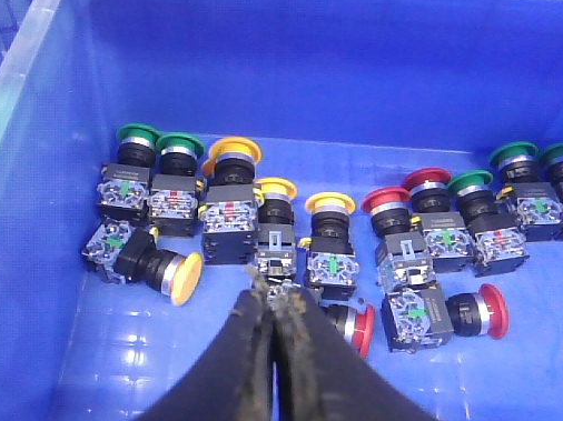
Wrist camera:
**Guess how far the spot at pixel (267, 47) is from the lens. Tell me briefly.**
From the viewpoint of this photo, the spot at pixel (267, 47) is 38.9 centimetres away.

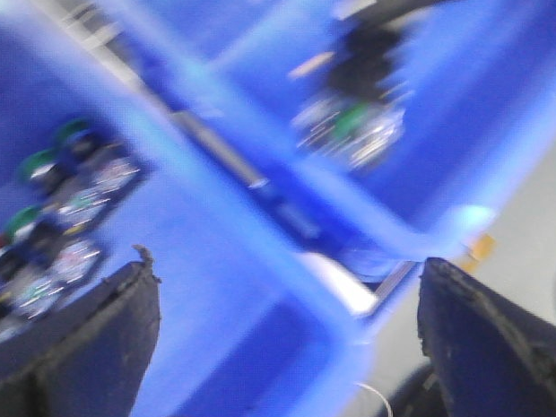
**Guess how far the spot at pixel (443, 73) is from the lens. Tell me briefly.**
From the viewpoint of this photo, the spot at pixel (443, 73) is 46.1 centimetres away.

